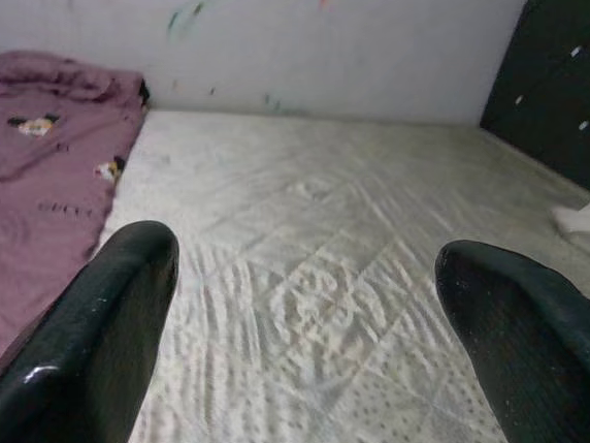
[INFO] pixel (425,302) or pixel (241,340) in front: Pixel (241,340).
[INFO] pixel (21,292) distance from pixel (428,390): 57.1 centimetres.
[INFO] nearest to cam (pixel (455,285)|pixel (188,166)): Pixel (455,285).
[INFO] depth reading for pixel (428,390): 55.1 centimetres.
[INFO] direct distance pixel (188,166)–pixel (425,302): 63.0 centimetres.
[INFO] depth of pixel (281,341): 58.9 centimetres.
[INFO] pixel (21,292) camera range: 57.0 centimetres.
